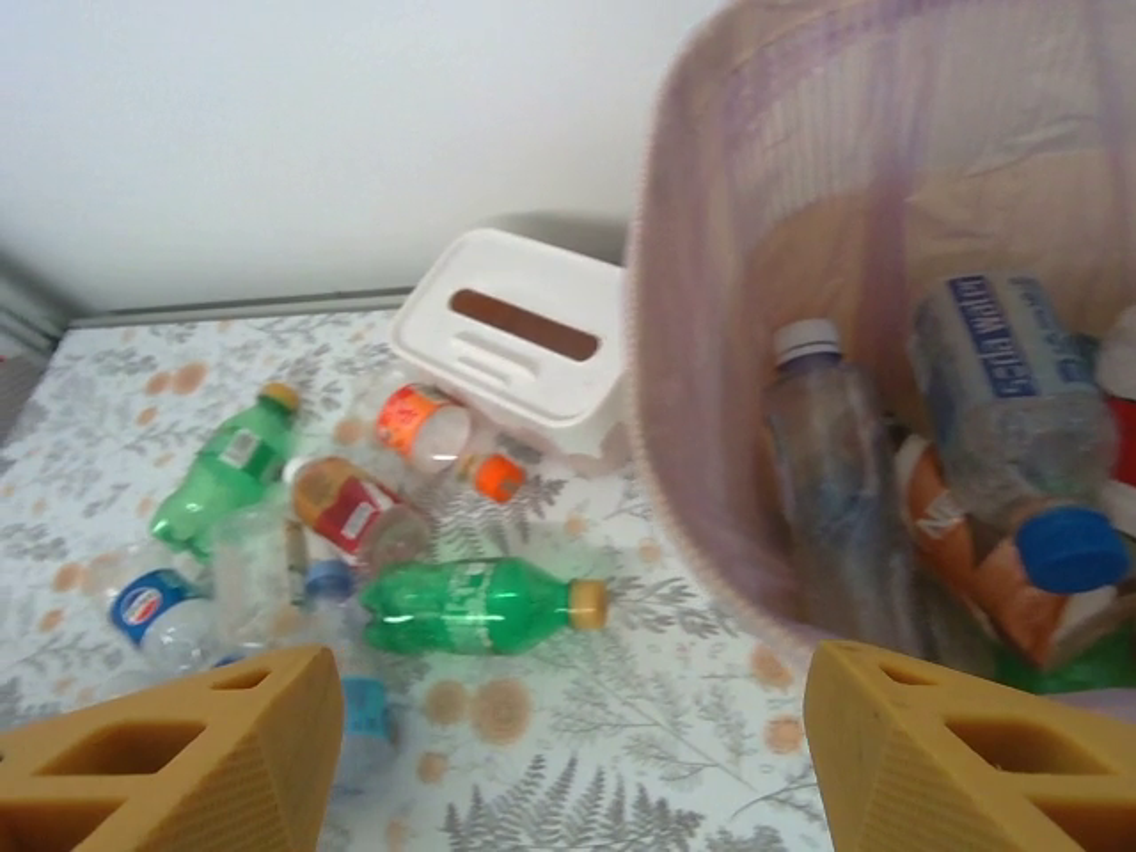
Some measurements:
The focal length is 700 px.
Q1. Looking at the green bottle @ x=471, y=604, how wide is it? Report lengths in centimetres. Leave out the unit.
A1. 5.6

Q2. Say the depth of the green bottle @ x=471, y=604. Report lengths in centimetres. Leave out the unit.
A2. 42.3

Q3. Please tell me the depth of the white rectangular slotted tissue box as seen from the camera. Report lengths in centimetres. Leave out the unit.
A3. 49.0

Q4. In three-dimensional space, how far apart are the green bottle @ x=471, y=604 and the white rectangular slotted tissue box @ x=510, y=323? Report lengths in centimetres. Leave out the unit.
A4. 19.2

